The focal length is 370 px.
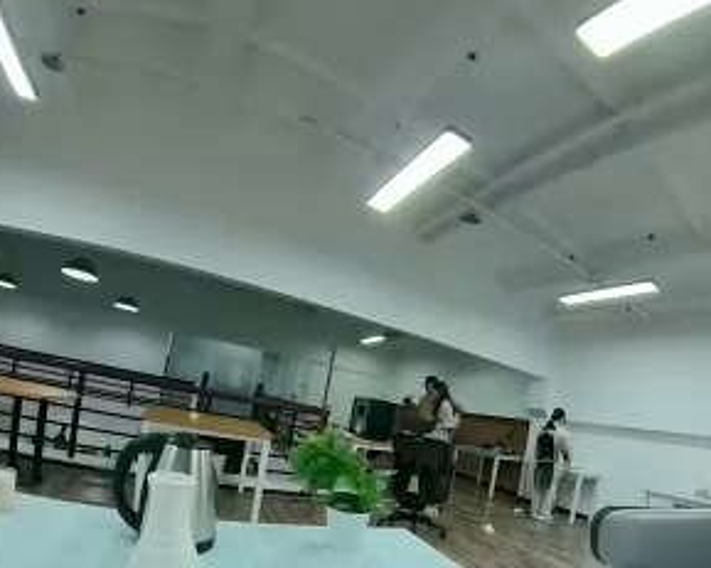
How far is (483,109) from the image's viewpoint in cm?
301.2

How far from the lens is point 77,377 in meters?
3.423

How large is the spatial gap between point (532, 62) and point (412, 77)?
3.027 ft

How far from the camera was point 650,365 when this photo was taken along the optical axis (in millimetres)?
4032

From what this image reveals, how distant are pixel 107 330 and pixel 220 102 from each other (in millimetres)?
3033

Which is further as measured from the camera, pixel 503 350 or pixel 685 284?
pixel 503 350

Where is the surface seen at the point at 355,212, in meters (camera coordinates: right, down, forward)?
(-0.007, -0.836, 4.543)

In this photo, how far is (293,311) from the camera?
17.555 ft

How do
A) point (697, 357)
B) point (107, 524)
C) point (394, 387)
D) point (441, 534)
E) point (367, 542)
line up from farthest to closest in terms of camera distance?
point (394, 387), point (697, 357), point (441, 534), point (367, 542), point (107, 524)

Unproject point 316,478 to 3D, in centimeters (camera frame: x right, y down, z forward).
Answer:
(-9.8, 41.4, 73.9)

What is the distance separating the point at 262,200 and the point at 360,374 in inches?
108.22

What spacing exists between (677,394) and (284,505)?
16.189 feet

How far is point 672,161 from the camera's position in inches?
96.80

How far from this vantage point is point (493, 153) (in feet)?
11.072

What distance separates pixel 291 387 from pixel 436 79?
4.053 m

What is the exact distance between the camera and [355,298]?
4473 millimetres

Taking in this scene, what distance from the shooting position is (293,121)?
367.4cm

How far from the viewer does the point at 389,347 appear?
18.286 feet

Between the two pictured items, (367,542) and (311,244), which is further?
(311,244)

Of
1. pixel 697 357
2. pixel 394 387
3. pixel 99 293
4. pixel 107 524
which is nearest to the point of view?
pixel 107 524

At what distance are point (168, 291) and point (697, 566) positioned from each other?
213.05 inches

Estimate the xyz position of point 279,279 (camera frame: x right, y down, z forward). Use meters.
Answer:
(-0.829, -0.066, 4.202)

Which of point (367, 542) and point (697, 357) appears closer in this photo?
point (367, 542)
